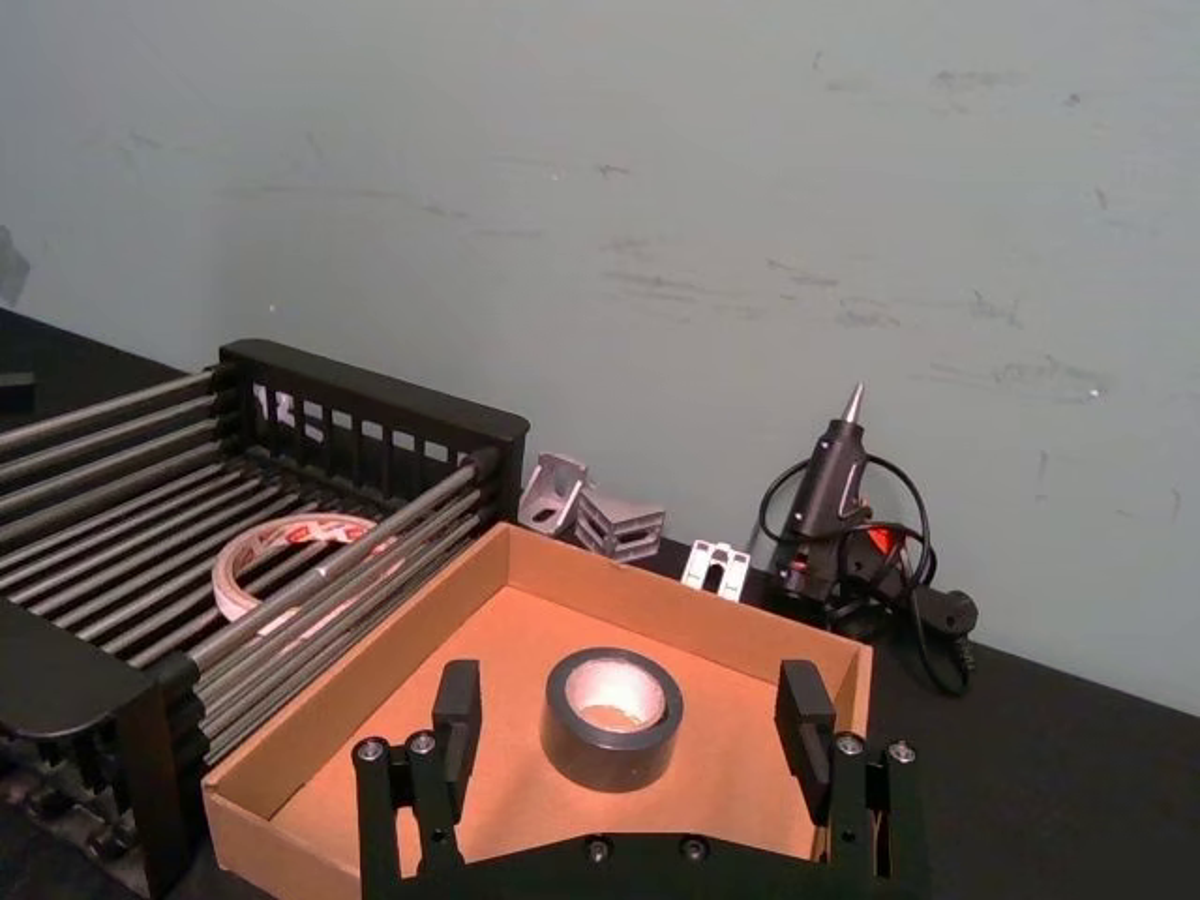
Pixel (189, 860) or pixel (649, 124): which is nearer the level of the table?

Pixel (189, 860)

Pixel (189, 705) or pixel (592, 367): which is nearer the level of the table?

Pixel (189, 705)

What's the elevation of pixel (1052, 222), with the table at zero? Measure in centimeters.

22.4 centimetres

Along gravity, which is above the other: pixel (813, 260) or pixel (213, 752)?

Pixel (813, 260)

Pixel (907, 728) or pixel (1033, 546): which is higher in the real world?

Pixel (1033, 546)

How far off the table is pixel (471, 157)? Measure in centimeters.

20.0 centimetres

